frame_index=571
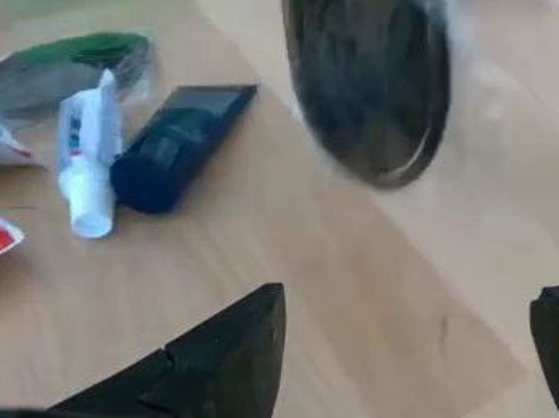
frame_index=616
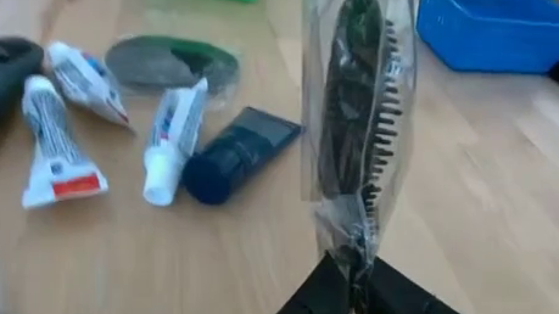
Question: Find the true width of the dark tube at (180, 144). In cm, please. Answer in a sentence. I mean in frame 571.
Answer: I'd estimate 3.1 cm.

